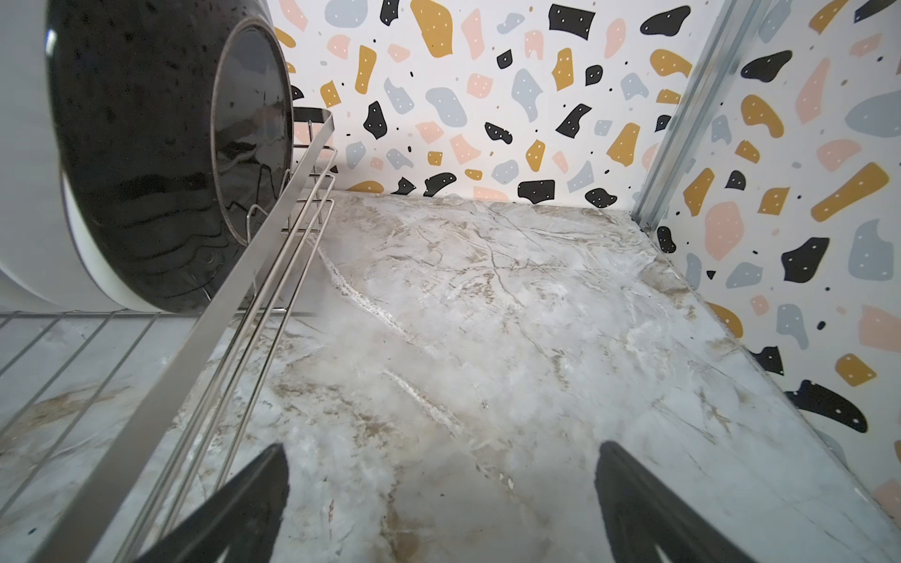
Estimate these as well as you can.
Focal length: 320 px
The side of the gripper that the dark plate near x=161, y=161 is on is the left.
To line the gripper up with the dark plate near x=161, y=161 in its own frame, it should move 128 millimetres left and 68 millimetres up.
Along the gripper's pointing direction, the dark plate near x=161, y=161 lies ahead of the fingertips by 92 millimetres.
